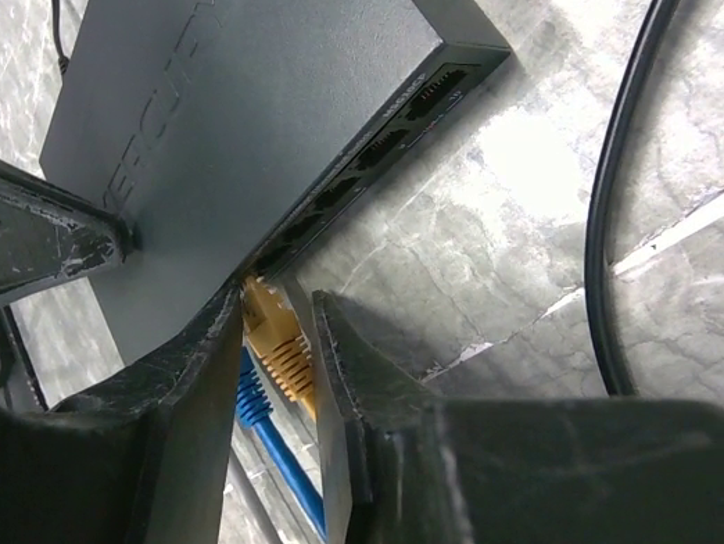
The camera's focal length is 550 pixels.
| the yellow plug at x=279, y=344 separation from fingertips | 1.2 cm |
